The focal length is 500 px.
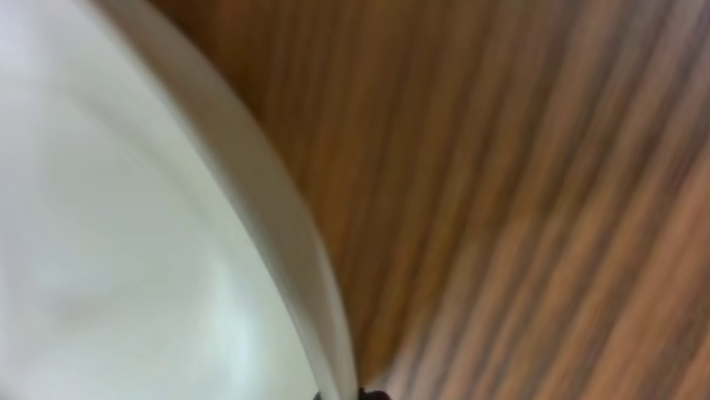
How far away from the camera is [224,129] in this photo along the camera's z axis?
0.117 metres

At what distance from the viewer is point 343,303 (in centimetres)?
12.9

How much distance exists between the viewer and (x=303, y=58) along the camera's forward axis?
112 mm

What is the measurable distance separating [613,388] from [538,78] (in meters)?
0.079

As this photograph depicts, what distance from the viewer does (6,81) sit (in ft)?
0.405

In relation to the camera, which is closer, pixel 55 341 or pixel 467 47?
pixel 467 47

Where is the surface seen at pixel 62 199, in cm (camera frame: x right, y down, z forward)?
(-7.5, 0.0, 13.0)

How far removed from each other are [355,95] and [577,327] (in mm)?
76

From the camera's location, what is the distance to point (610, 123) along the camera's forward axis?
0.340ft

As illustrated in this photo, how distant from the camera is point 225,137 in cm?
11.7

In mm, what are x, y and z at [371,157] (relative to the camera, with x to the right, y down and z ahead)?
(4, -10, 116)

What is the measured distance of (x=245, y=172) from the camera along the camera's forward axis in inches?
4.61

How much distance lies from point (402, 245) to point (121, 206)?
7.1 cm

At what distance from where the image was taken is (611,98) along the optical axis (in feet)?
0.336

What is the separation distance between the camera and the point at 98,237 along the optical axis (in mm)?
131

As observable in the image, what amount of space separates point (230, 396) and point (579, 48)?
0.119 m

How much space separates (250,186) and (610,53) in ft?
0.265

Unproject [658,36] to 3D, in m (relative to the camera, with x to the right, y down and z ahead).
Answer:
(0.059, -0.032, 0.098)

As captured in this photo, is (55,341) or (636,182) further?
(55,341)

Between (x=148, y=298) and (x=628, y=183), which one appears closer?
(x=628, y=183)

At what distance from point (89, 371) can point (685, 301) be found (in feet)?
0.520
